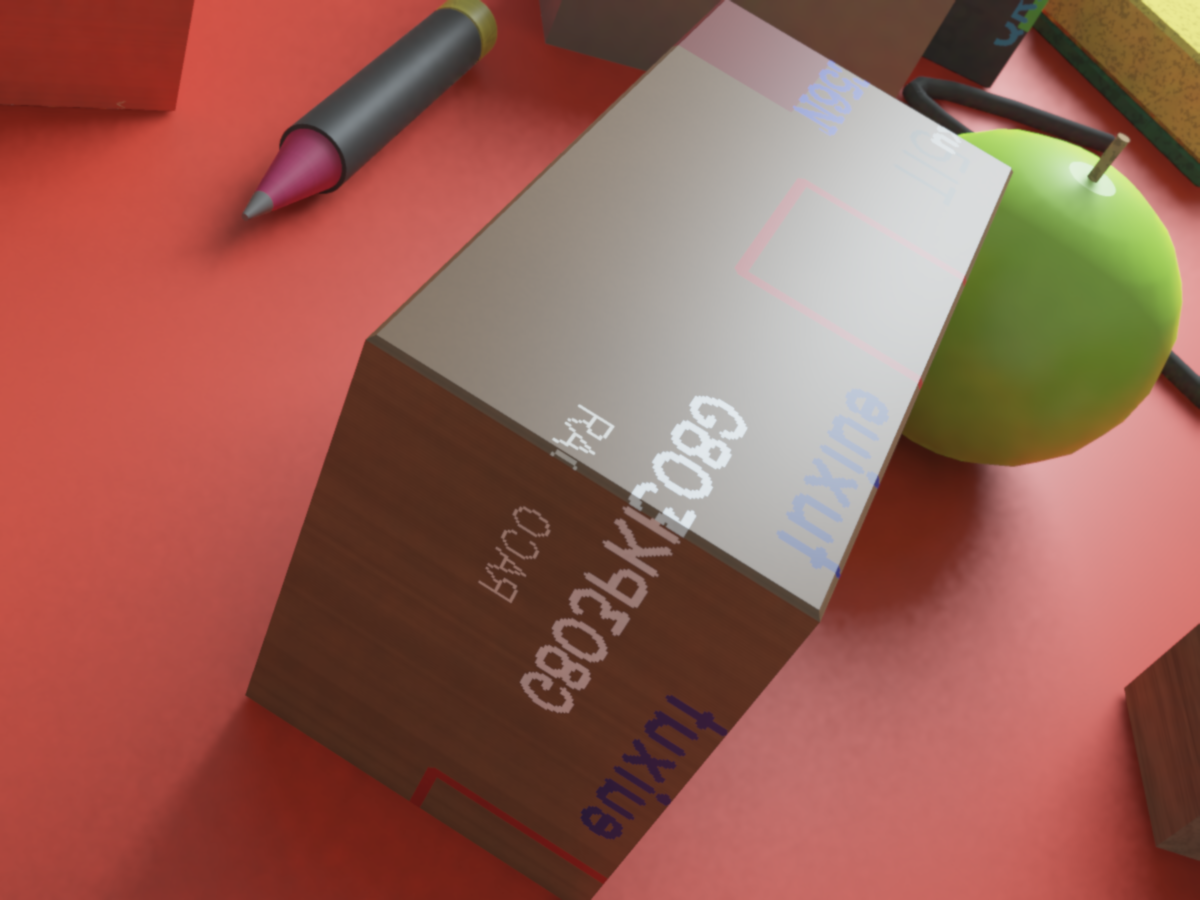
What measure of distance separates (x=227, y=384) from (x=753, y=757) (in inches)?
4.46

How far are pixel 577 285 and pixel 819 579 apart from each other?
0.048 metres

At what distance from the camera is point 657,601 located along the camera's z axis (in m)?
0.158

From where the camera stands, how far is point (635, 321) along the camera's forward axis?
0.172 m

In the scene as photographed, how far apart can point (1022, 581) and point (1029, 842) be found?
0.209 feet

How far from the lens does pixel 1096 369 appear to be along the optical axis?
0.867 feet

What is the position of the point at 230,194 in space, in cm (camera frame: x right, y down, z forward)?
(-7.5, -5.2, 27.9)

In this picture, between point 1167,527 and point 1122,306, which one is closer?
point 1122,306

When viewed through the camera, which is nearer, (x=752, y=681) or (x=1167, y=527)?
(x=752, y=681)

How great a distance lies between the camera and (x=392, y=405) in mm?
158

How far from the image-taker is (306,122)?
279 millimetres

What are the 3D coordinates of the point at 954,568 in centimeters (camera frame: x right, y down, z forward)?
(7.3, 2.4, 28.3)

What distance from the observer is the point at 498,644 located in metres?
0.174

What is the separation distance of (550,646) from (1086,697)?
147mm

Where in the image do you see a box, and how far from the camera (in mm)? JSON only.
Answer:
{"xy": [625, 449], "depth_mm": 156}

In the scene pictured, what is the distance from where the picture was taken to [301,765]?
202 mm

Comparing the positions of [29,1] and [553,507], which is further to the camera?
[29,1]

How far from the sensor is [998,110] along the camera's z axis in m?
0.430
